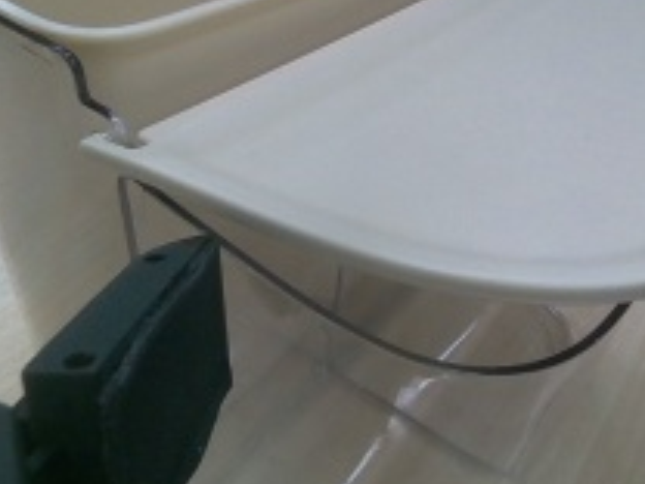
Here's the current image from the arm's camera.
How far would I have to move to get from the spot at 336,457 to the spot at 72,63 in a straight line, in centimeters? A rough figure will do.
15

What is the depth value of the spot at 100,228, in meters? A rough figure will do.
0.11

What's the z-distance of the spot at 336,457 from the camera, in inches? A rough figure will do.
8

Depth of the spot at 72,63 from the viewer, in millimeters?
101

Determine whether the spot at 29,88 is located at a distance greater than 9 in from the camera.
No

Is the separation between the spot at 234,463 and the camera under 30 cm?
Yes

